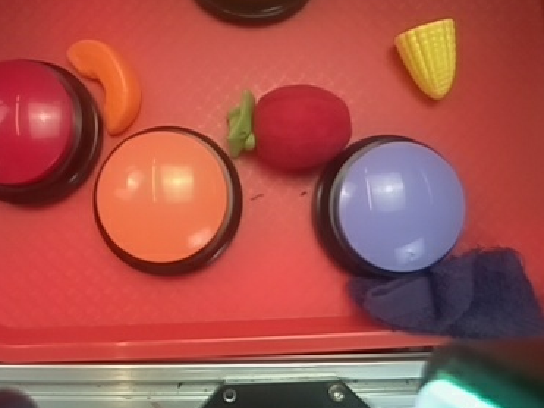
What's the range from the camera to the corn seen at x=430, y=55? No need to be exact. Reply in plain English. Along the camera's viewing axis, the corn seen at x=430, y=55 is 29 cm out.
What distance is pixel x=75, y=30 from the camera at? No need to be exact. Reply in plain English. From where the picture was taken, pixel x=75, y=30 is about 30 cm away.
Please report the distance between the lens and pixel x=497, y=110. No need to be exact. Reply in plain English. From where the picture was taken, pixel x=497, y=110 is about 32 cm away.
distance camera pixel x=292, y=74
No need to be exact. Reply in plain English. From the viewpoint of this photo, pixel x=292, y=74 is 31 cm away.
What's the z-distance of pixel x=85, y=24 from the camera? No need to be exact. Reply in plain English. The scene depth at pixel x=85, y=24 is 30 cm.
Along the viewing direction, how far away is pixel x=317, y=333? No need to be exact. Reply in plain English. Pixel x=317, y=333 sits 28 cm from the camera.
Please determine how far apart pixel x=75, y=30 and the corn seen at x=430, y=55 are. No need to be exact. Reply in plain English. As the crow flies, pixel x=75, y=30 to the corn seen at x=430, y=55 is 22 cm.
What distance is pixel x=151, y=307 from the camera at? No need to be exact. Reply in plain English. Relative to the camera, pixel x=151, y=307 sits at a depth of 28 cm.
